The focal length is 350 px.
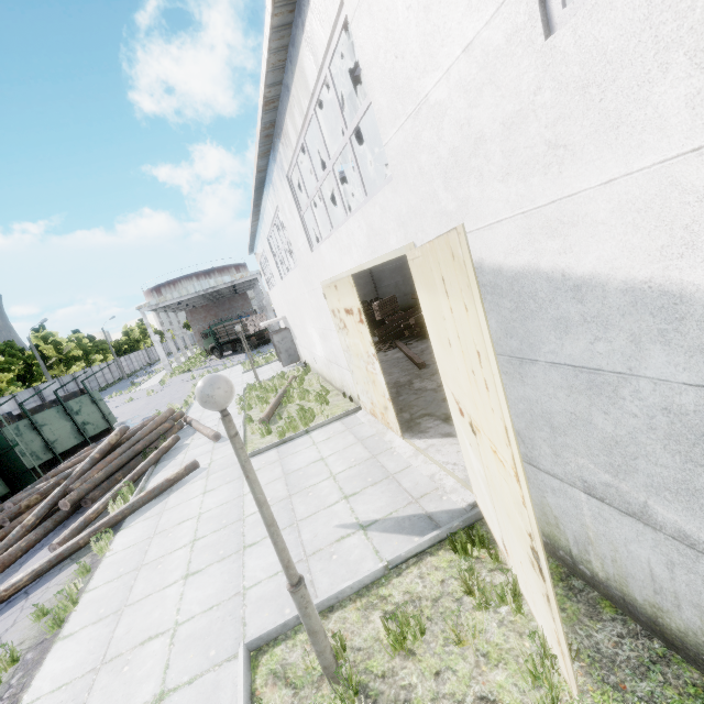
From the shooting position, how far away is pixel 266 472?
8.88 meters

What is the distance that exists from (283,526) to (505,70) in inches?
276

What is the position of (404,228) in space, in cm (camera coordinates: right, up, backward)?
(70, 166, -471)

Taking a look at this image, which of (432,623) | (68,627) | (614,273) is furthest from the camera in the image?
(68,627)

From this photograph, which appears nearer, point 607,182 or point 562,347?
point 607,182

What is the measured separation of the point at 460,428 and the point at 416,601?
214 centimetres

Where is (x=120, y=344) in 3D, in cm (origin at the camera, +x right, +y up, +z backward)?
(-5090, 157, -7738)

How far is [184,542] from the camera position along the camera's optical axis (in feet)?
23.1

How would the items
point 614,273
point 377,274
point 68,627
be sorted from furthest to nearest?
1. point 377,274
2. point 68,627
3. point 614,273

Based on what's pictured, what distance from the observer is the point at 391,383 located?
1222cm

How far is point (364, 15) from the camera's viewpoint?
3.88 m

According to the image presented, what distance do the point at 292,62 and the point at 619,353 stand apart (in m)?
7.03

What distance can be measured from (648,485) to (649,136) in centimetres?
243

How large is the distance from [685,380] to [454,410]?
263 cm

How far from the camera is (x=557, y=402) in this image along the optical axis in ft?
10.7

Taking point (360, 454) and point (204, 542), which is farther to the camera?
point (360, 454)

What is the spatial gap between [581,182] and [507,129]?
0.77 metres

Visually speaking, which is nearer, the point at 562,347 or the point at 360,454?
the point at 562,347

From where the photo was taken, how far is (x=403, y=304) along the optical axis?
96.8 ft

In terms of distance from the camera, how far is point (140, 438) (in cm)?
1327

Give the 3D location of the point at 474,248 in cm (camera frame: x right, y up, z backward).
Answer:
(124, 105, -357)

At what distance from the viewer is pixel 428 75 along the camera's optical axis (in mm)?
3307

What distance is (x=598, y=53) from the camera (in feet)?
6.61
